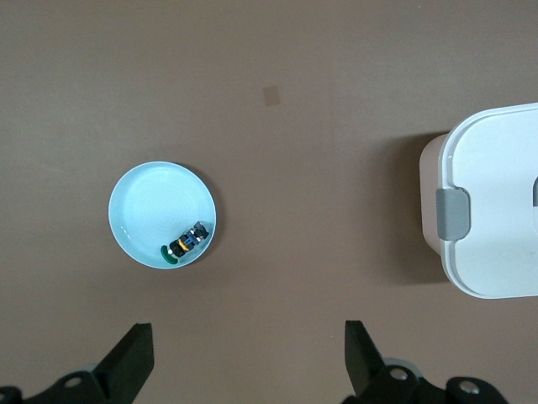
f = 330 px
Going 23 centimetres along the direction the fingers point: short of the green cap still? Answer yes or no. yes
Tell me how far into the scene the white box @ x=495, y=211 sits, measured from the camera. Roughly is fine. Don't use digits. thirty-nine centimetres
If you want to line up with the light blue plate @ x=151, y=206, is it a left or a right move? left
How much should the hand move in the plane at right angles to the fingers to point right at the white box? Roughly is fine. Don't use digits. right twenty-eight centimetres and up four centimetres
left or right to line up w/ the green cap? left
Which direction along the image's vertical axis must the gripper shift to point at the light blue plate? up
